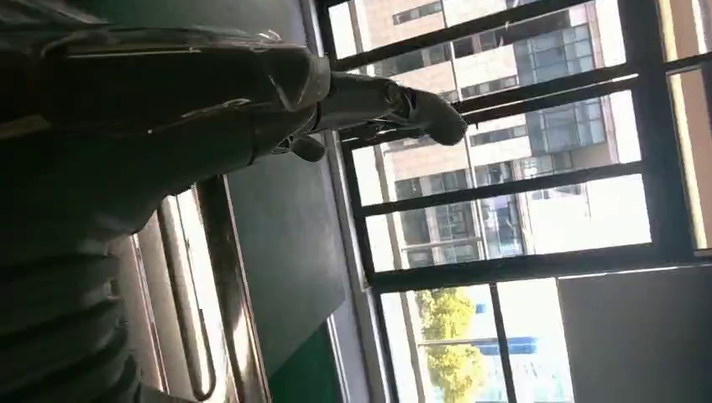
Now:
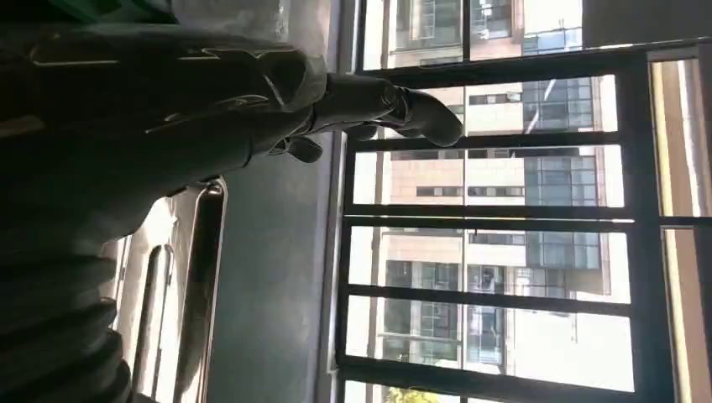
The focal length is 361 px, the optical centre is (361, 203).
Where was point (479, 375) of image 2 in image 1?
[503, 260]
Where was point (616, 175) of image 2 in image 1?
[614, 36]
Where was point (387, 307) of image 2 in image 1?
[404, 224]
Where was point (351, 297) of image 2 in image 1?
[367, 219]
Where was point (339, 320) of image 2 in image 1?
[361, 243]
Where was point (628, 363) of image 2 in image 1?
[644, 217]
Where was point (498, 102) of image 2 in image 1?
out of view
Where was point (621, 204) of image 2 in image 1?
[622, 60]
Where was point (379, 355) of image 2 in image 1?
[406, 266]
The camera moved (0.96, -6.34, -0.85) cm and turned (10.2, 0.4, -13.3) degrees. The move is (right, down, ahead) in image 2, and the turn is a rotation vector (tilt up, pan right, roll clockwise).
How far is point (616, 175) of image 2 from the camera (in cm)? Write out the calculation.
In image 1: (614, 36)
Lens distortion: small
With the camera's turn undone = (614, 36) rotated by (-10.2, -0.4, 13.3) degrees = (621, 166)
Disparity in y = 166 - 175 = -9 px, too small to triangulate
Estimated depth ≈ 172.0 cm
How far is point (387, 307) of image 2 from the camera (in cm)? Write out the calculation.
In image 1: (404, 224)
Lens distortion: small
With the camera's turn undone = (404, 224) rotated by (-10.2, -0.4, 13.3) degrees = (389, 299)
Disparity in y = 299 - 307 = -8 px, too small to triangulate
Estimated depth ≈ 201.7 cm
